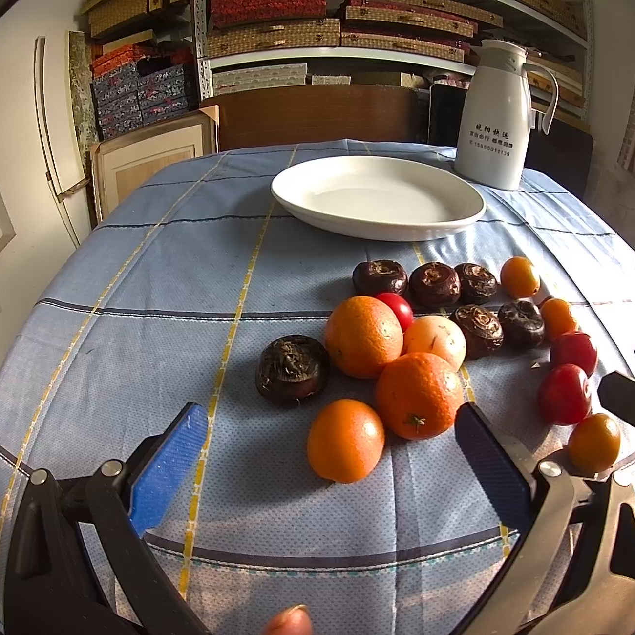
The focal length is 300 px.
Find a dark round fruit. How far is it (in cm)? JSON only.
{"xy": [294, 365], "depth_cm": 15.7}
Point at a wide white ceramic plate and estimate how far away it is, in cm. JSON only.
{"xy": [362, 197], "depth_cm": 36.8}
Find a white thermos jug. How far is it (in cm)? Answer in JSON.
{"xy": [498, 117], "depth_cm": 37.1}
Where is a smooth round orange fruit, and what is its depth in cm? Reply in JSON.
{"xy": [346, 439], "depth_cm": 12.2}
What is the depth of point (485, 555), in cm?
10.0
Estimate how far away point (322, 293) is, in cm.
24.0
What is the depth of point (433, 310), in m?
0.224
